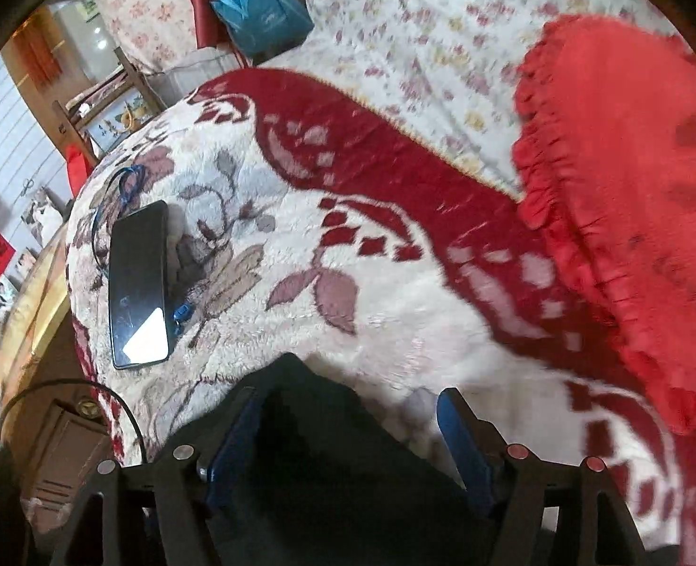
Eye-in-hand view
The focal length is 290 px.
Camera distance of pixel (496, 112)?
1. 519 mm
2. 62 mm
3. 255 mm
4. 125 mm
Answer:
3. 255 mm
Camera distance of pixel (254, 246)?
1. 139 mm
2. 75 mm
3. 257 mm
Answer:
3. 257 mm
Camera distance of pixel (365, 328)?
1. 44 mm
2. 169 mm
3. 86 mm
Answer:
2. 169 mm
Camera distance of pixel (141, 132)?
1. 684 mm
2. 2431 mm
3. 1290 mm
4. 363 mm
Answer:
4. 363 mm
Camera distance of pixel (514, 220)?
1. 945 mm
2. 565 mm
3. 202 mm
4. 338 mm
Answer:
3. 202 mm
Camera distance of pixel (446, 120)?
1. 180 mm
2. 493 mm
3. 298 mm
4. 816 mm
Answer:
3. 298 mm
